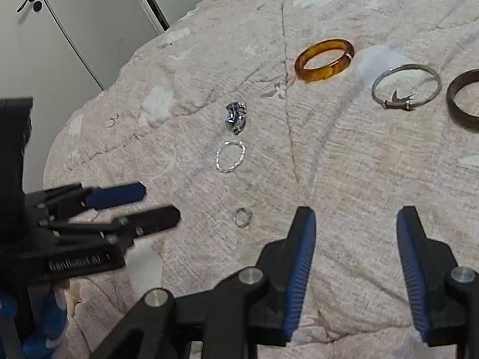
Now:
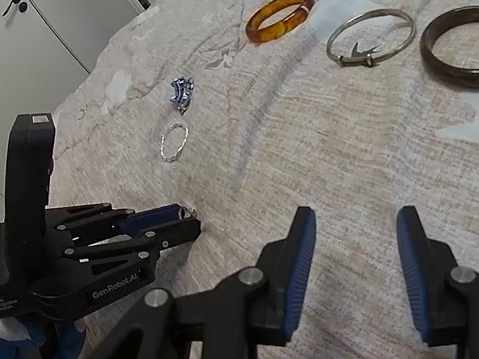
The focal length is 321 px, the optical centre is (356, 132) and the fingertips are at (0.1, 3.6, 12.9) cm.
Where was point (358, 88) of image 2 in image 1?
[401, 126]
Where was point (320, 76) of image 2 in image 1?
[370, 115]
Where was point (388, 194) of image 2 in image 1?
[430, 199]
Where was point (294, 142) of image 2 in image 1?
[356, 163]
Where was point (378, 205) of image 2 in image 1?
[423, 207]
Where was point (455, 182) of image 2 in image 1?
[473, 193]
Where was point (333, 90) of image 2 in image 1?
[382, 126]
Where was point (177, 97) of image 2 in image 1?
[232, 119]
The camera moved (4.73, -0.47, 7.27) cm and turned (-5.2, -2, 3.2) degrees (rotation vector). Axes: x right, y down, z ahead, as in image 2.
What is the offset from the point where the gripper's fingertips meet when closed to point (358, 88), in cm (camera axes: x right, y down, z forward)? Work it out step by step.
Match in image 1: (401, 126)
Lens distortion: small
Without the rotation = (401, 126) rotated by (5.2, 2, -3.2) degrees = (412, 94)
Parallax in x = 412 - 358 = 54 px
Pixels from centre = 412 - 356 = 56 px
Depth = (focal length × move right - pixels from centre × move ahead) / parallax = (321 × 4.73 - 56 × 7.27) / 54 = (1518.33 - 407.12) / 54 = 1111.21 / 54 = 20.6 cm
Right of the camera = (x - centre x) × depth / focal length = (358 - 356) × 20.6 / 321 = 0.1 cm
Down from the camera = (y - centre y) × depth / focal length = (88 - 132) × 20.6 / 321 = -2.8 cm
From the fingertips = (right, down, depth) - fingertips = (0.1, -2.8, 20.6) - (0.1, 3.6, 12.9) = (0.0, -6.4, 7.7) cm
Would closing now pinch that exact spot? no
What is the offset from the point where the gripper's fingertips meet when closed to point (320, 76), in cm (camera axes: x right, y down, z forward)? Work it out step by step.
Match in image 1: (370, 115)
Lens distortion: small
Without the rotation = (370, 115) rotated by (5.2, 2, -3.2) degrees = (380, 84)
Parallax in x = 380 - 320 = 60 px
Pixels from centre = 380 - 356 = 24 px
Depth = (focal length × move right - pixels from centre × move ahead) / parallax = (321 × 4.73 - 24 × 7.27) / 60 = (1518.33 - 174.48) / 60 = 1343.85 / 60 = 22.4 cm
Right of the camera = (x - centre x) × depth / focal length = (320 - 356) × 22.4 / 321 = -2.5 cm
Down from the camera = (y - centre y) × depth / focal length = (76 - 132) × 22.4 / 321 = -3.9 cm
From the fingertips = (right, down, depth) - fingertips = (-2.5, -3.9, 22.4) - (0.1, 3.6, 12.9) = (-2.6, -7.5, 9.5) cm
Would closing now pinch that exact spot? no
